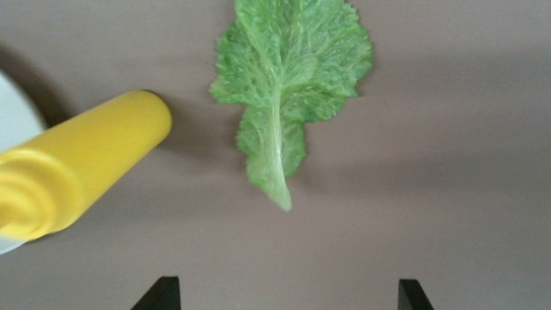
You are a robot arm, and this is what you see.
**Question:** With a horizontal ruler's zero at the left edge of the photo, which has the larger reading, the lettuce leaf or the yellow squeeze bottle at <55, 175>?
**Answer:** the lettuce leaf

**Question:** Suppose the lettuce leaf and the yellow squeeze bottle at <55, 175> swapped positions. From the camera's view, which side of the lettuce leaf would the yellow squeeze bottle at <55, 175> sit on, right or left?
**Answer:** right

